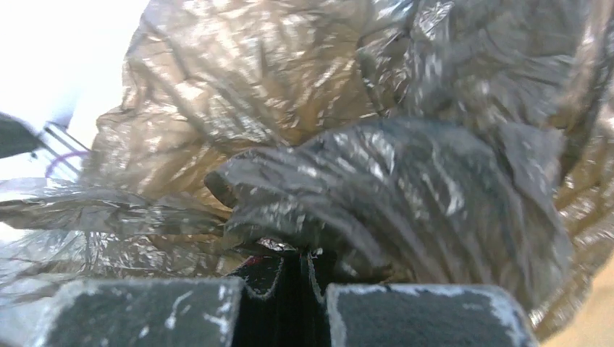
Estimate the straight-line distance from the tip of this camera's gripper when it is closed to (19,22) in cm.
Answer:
67.3

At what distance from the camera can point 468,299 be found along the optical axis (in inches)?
1.28

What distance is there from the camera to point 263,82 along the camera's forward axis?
0.474 ft

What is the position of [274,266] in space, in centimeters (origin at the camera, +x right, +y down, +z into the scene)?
(-0.9, 2.4, 8.4)

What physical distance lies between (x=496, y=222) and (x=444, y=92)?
4.9cm

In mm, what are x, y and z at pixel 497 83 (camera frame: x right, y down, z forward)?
(67, -32, 109)

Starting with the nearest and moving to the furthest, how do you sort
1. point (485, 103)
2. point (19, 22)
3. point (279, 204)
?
point (279, 204)
point (485, 103)
point (19, 22)

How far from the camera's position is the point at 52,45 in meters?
0.58

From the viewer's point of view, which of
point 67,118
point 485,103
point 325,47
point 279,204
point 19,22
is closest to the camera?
point 279,204

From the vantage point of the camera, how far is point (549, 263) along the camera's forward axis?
3.56 inches

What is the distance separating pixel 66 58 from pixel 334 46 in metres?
0.69

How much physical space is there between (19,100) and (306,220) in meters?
0.76

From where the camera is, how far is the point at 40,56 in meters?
0.57

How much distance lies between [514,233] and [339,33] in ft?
0.35

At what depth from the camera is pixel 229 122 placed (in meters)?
0.15

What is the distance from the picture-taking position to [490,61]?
0.11 meters

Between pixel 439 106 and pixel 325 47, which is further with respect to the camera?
pixel 325 47

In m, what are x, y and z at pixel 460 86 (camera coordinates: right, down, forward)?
(0.055, -0.032, 0.111)

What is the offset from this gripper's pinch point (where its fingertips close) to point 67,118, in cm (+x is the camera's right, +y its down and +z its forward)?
(-47.4, -13.5, 46.8)

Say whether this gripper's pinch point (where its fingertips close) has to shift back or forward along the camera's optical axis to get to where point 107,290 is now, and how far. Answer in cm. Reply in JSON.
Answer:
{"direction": "back", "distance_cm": 11.6}

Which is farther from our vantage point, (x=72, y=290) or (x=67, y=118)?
(x=67, y=118)

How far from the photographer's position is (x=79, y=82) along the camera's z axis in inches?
24.27

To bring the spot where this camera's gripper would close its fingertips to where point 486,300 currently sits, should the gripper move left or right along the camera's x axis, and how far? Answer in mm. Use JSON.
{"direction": "right", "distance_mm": 23}

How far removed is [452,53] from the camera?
0.12 metres

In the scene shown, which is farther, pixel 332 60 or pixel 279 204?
pixel 332 60
